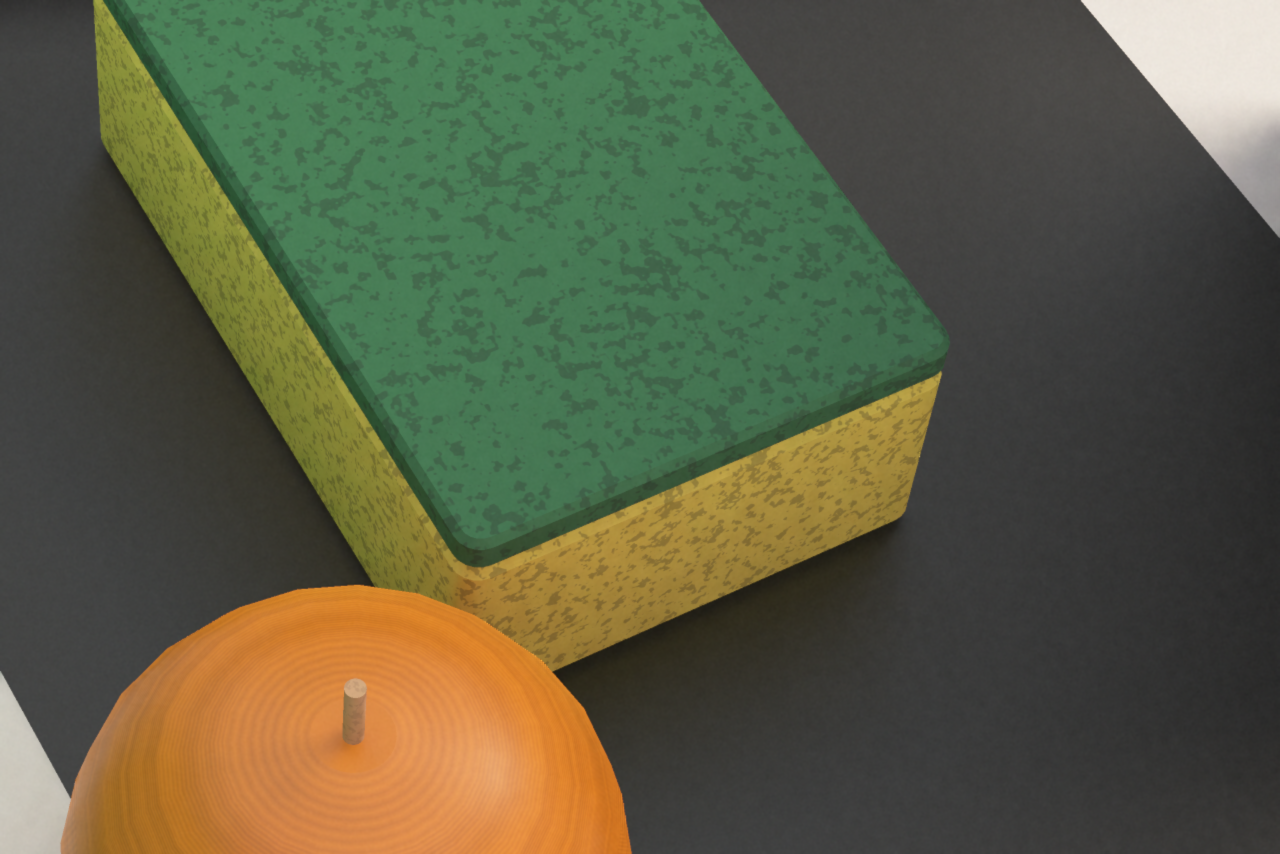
Which has the larger depth value, pixel x=573, y=687 or pixel x=244, y=627?
pixel x=573, y=687
Camera-to-pixel x=143, y=182 range in cm?
around 50.8cm
Is pixel x=440, y=754 out past 80cm from the camera?
no
